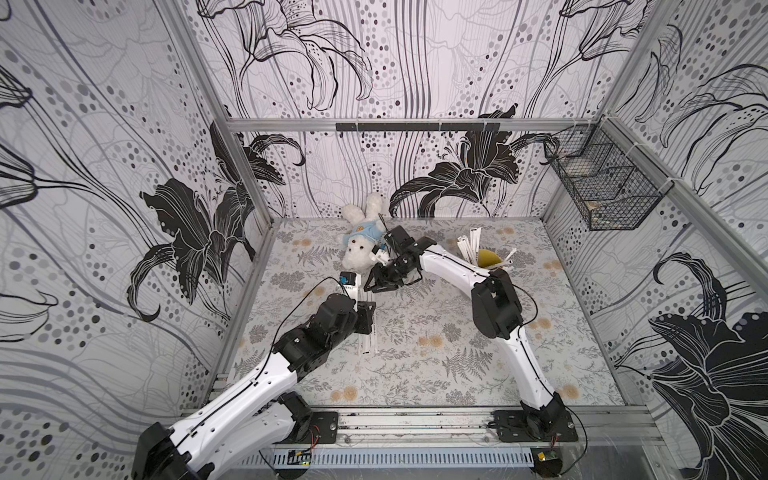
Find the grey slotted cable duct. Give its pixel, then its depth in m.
(437, 457), 0.713 m
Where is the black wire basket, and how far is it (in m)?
(608, 177), 0.910 m
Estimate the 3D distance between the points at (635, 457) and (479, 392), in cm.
38.3
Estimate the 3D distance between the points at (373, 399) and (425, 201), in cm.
76.0
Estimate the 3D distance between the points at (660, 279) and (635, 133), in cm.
41.1
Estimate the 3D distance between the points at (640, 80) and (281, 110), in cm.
104.0
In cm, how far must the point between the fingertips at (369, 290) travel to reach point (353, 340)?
16.1
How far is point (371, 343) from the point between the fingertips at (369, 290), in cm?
16.1
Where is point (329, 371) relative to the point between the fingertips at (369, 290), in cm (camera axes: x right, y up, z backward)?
-11.0, -22.5, 7.7
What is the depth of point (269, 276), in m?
1.062
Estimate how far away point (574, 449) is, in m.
0.720
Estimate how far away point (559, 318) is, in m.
0.946
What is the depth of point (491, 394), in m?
0.805
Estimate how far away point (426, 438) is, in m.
0.744
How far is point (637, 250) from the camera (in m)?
0.820
